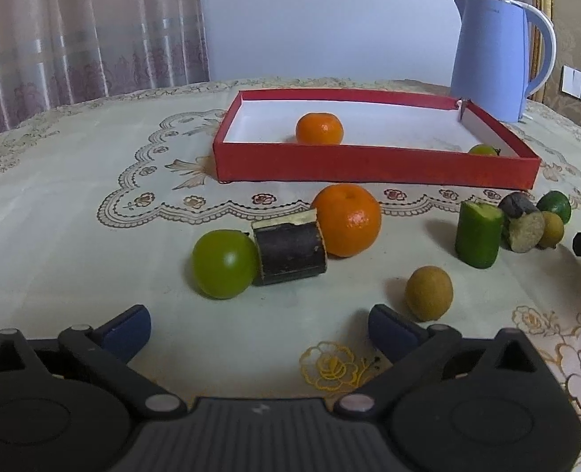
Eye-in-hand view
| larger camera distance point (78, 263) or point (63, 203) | Point (63, 203). |
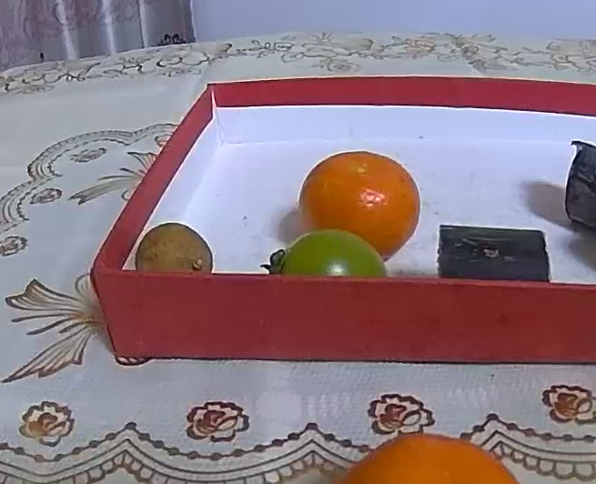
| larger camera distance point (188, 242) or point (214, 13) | Point (214, 13). |
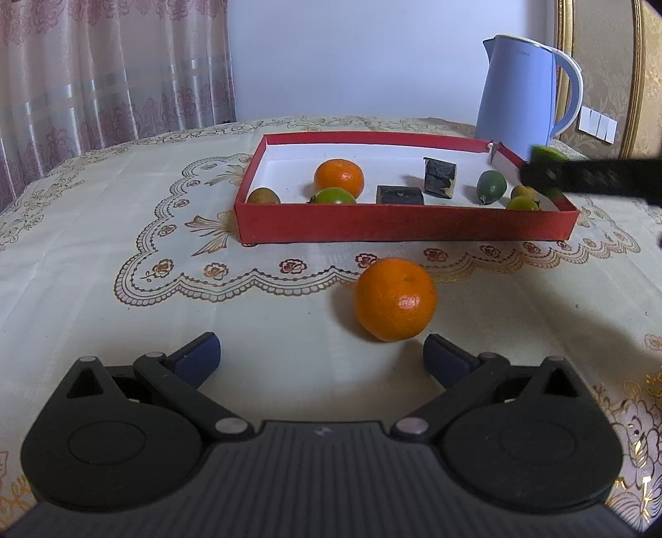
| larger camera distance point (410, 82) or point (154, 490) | Point (410, 82). |
